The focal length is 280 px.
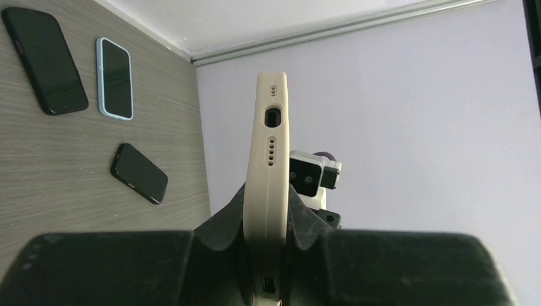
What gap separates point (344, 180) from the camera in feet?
2.667

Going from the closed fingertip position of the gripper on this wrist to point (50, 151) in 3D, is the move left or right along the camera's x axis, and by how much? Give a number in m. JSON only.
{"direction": "left", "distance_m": 0.327}

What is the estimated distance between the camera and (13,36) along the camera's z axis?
37.5 centimetres

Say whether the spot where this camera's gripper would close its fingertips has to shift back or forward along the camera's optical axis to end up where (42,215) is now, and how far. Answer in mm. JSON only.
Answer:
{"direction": "forward", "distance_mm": 236}

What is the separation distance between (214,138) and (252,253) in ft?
2.770

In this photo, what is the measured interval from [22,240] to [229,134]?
59.8 cm

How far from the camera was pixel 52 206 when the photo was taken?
1.316ft

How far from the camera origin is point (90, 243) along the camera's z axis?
33mm

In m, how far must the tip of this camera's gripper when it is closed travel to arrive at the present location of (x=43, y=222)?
0.405

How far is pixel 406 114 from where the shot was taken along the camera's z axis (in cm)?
77.9

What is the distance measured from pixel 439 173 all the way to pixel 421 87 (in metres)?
0.248

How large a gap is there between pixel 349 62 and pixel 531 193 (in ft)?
1.934

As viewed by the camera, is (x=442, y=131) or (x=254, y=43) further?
(x=254, y=43)

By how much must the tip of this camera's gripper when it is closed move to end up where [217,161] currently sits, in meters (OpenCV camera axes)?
(-0.169, 0.008, 0.751)

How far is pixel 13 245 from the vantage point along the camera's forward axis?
13.73 inches

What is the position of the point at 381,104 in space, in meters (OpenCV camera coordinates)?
(0.320, -0.143, 0.794)

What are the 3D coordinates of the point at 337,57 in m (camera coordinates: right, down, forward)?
(0.202, -0.290, 0.825)

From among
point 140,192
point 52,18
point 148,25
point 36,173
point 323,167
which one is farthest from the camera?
point 148,25

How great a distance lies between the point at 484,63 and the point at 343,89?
37.5cm

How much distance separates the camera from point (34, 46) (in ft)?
1.298

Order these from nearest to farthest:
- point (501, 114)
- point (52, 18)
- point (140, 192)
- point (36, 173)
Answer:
point (36, 173), point (52, 18), point (140, 192), point (501, 114)

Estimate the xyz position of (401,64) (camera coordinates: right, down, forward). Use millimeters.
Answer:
(376, -257, 784)

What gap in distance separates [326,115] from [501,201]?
0.517m

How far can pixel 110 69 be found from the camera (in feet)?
1.730

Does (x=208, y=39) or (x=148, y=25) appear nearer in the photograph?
(x=148, y=25)

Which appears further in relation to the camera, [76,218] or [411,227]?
[411,227]

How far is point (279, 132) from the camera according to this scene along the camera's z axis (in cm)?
9.6
